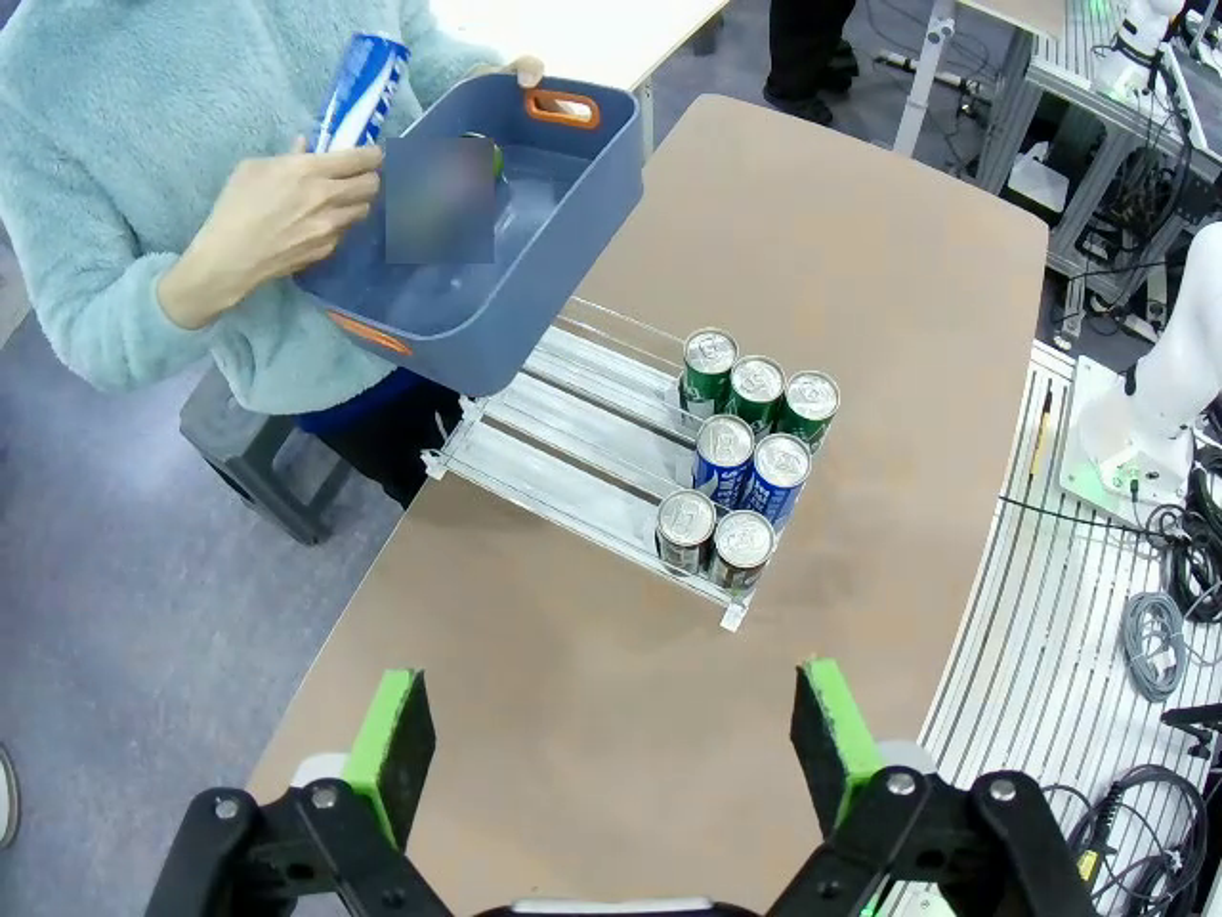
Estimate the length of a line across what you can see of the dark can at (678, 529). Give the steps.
Actual size ≈ 4.6 cm
Edge pixels: (657, 525), (710, 535)
Size in pixels = sqrt((710 - 657)^2 + (535 - 525)^2) = 54 px
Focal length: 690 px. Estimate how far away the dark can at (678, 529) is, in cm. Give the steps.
Distance from the camera = focal length * actual size / size in pixels = 690 * 4.6 / 54 = 58.8 cm
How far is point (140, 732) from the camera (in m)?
1.480
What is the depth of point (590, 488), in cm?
73.5
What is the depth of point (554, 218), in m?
0.494
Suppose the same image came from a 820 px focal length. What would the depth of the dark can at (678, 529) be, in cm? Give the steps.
Distance from the camera = focal length * actual size / size in pixels = 820 * 4.6 / 54 = 69.9 cm
